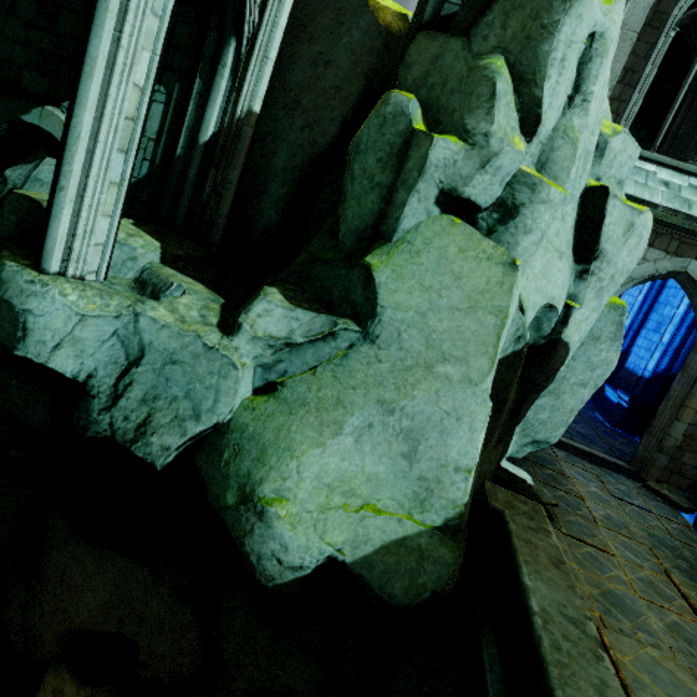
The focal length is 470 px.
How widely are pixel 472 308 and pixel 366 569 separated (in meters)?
3.21

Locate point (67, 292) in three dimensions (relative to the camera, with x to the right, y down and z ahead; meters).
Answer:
(-3.46, -0.70, 5.59)

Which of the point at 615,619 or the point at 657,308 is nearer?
the point at 615,619

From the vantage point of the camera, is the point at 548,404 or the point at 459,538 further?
the point at 548,404

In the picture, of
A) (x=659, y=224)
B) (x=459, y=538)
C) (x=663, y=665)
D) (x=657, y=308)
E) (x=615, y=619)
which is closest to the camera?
(x=459, y=538)

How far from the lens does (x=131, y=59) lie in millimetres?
5219

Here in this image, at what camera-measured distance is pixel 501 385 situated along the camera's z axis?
6852mm

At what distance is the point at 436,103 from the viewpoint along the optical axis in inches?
236

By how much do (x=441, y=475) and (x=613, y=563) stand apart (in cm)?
467

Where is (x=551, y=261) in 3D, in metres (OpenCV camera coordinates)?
(3.12, -1.36, 7.37)

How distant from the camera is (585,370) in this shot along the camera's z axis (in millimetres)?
9635

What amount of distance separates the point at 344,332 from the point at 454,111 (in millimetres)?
3099

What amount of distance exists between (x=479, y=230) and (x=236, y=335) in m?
3.38

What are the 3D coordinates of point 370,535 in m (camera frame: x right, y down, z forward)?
(0.23, 2.09, 5.50)

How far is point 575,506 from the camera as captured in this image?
9.83 metres

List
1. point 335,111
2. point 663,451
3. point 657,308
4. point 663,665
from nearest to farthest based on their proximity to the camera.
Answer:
point 663,665, point 335,111, point 663,451, point 657,308

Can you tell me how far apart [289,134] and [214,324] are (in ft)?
14.1

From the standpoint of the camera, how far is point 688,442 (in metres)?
12.4

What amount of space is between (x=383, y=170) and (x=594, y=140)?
152 inches

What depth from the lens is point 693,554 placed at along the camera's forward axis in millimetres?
9770

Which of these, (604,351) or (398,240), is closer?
(398,240)

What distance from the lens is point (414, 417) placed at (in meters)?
5.60

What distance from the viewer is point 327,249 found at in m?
6.66
